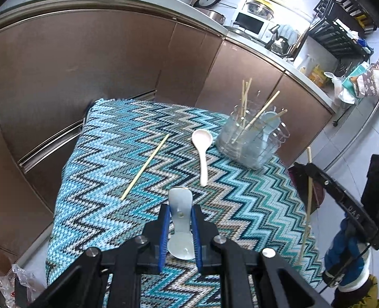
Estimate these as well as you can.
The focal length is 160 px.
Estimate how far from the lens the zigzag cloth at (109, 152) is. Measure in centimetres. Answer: 28.9cm
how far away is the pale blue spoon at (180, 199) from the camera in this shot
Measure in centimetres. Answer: 12.8cm
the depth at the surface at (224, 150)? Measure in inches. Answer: 15.3in
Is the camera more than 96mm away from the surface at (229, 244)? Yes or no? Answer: no
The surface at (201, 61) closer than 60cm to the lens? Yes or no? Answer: no
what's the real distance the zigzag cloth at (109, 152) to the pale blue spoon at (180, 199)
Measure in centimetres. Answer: 22.3cm
